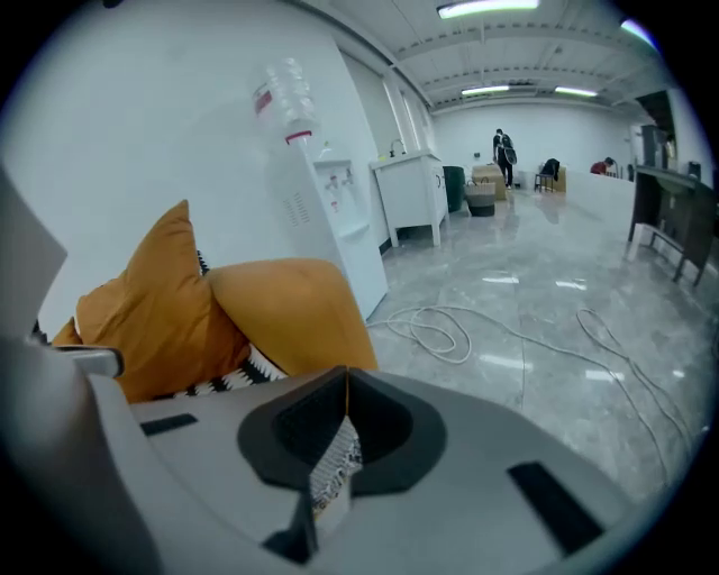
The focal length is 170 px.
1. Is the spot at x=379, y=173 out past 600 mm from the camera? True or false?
True
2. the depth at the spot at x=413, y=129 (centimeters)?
210.7 cm
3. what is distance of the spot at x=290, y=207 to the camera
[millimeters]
640 mm
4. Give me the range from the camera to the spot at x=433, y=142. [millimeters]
2827 mm
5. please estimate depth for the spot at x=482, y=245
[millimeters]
1094 mm
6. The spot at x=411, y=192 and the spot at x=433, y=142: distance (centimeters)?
306.3 cm
